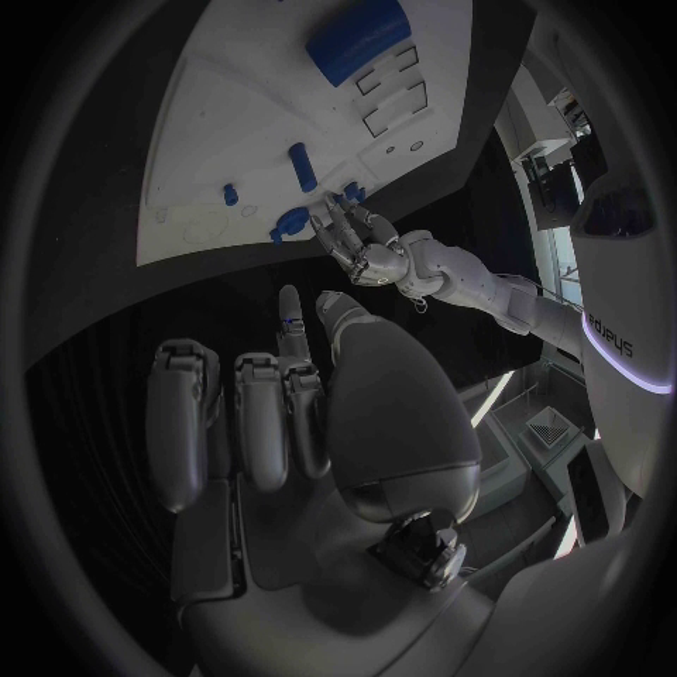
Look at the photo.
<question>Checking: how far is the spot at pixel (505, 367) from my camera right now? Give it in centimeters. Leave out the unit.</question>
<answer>120.3</answer>
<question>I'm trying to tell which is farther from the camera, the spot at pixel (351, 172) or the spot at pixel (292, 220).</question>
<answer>spot at pixel (292, 220)</answer>
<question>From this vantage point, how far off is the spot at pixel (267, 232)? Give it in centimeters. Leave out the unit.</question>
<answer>31.0</answer>
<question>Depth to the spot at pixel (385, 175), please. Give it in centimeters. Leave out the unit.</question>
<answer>29.8</answer>
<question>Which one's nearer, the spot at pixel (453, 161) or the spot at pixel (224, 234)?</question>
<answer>spot at pixel (224, 234)</answer>
